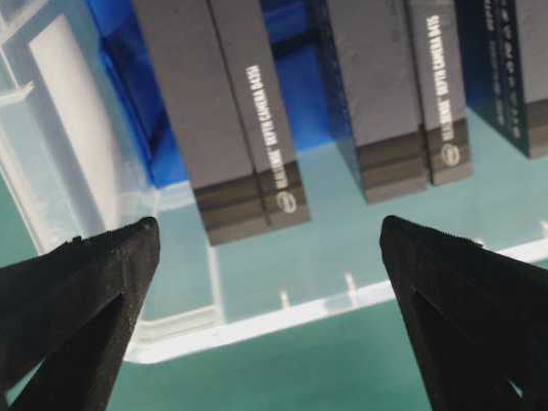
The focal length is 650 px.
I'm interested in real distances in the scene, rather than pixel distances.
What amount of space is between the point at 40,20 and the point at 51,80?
0.03 meters

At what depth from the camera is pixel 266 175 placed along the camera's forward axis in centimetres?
31.4

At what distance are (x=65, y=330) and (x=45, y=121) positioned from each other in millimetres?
157

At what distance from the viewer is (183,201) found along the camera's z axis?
1.302ft

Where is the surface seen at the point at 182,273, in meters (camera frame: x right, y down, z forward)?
(-0.046, 0.034, 0.326)

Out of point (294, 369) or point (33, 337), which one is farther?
point (294, 369)

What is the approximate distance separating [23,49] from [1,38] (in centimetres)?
1.6

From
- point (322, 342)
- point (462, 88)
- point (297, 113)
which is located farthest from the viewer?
point (322, 342)

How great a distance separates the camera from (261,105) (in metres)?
0.30

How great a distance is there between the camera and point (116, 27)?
348mm

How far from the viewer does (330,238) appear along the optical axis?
1.055 feet

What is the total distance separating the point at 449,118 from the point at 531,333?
0.23m

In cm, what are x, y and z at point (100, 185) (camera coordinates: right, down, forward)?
(-8.0, -0.9, 29.9)

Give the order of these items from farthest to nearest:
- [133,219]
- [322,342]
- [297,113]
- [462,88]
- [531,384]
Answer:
[322,342], [297,113], [133,219], [462,88], [531,384]

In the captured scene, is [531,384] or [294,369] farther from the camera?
[294,369]

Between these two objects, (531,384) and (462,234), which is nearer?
(531,384)

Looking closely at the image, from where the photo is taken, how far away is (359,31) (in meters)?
0.29

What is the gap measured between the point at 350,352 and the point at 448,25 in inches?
11.30

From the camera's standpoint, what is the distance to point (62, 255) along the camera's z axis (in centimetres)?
12.8

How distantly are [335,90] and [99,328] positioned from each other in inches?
8.72

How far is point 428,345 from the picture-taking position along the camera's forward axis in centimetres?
13.3

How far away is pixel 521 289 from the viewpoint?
0.11 meters

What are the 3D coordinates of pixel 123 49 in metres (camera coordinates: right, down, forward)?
(-0.081, -0.085, 0.354)
